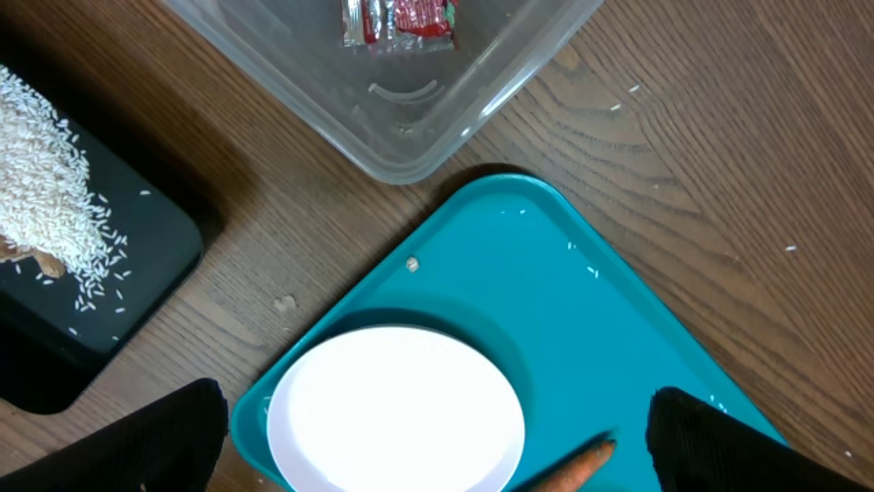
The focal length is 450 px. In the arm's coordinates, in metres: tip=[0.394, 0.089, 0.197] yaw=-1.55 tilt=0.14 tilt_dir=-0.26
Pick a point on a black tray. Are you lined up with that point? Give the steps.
Black tray: pixel (52, 357)
Going straight down, the gripper lands at: (424, 201)
Gap right in the image ~ -0.262 m
Gap up in the image ~ -0.113 m
Image right, in the arm's axes = (cos(yaw), sin(yaw)) = (cos(-1.55), sin(-1.55)) = (0.021, -1.000)
Image up, in the arm's axes = (-sin(yaw), cos(yaw)) = (1.000, 0.021)
Move = gap right * image right + gap up * image up = -0.262 * (0.021, -1.000) + (-0.113) * (1.000, 0.021) = (-0.119, 0.260) m
Goal = tip + move = (0.394, 0.089) + (-0.119, 0.260) = (0.275, 0.349) m
Length of the move = sqrt((-0.119)**2 + 0.260**2) = 0.286 m
Lined up (within 0.02 m)? 0.286 >= 0.02, so no
